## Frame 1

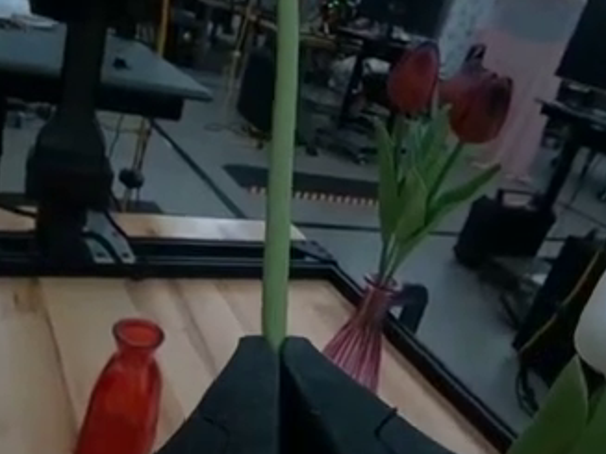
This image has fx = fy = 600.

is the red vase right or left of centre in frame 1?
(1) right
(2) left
2
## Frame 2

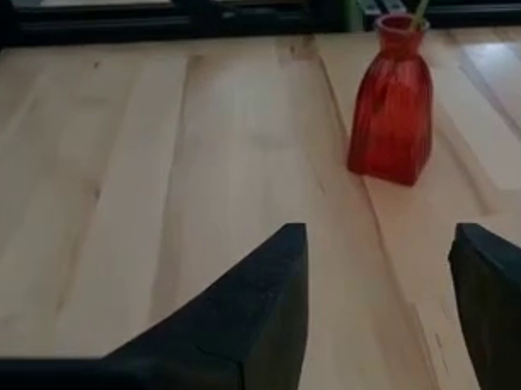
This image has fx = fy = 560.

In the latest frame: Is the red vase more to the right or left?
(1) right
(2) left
1
